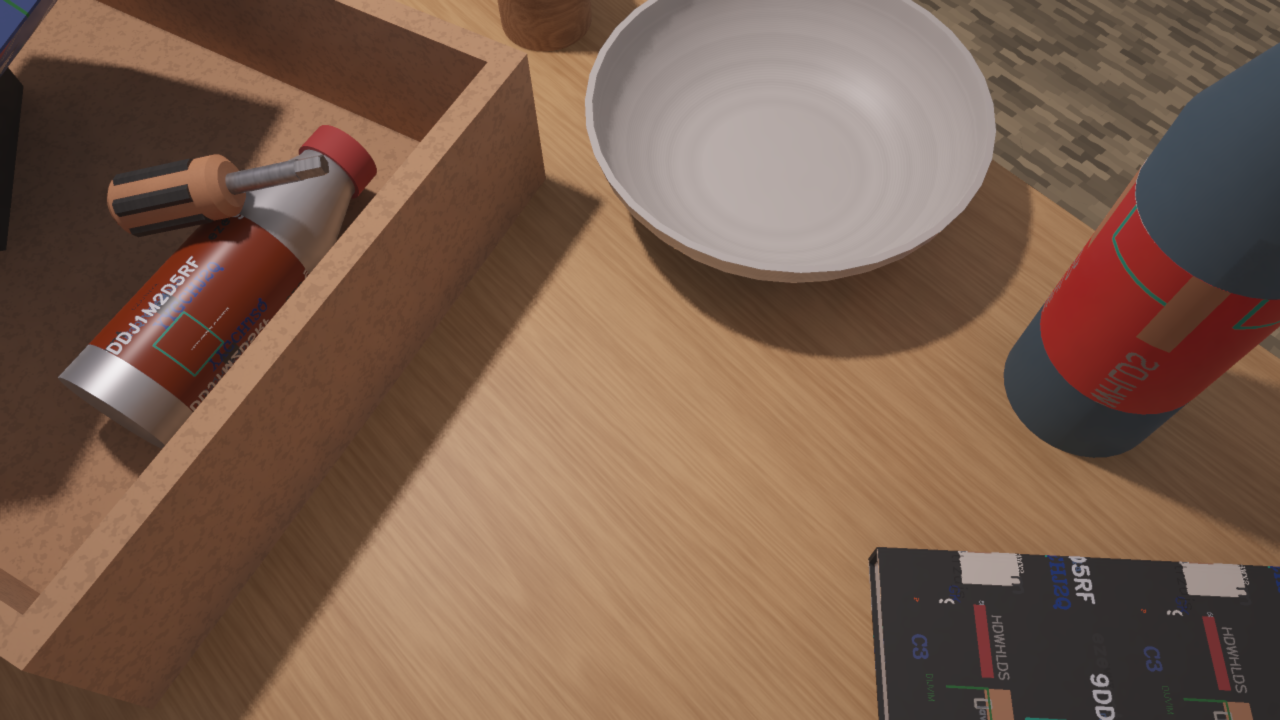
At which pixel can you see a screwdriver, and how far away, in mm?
[196,191], 335 mm

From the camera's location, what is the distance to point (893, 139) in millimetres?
421

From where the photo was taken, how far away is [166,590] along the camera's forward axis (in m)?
0.294

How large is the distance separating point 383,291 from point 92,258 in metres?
0.159

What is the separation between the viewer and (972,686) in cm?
30.3

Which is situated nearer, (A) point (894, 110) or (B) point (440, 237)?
(B) point (440, 237)

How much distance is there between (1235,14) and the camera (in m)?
1.447

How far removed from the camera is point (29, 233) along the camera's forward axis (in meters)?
0.408

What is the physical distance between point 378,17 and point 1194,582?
366 millimetres

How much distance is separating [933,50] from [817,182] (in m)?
0.077

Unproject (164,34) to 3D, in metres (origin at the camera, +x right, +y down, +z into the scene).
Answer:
(-0.239, -0.163, 0.465)

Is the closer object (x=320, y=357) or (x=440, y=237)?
(x=320, y=357)

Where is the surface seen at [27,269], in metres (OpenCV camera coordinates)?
(-0.264, -0.039, 0.399)

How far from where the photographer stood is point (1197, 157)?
244 millimetres

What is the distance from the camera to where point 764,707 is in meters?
0.315

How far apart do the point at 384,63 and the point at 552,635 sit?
24.4cm

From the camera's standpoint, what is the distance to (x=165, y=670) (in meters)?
0.313

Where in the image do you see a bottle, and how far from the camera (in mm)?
(217, 296), 343 mm

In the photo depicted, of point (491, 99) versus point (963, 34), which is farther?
point (963, 34)
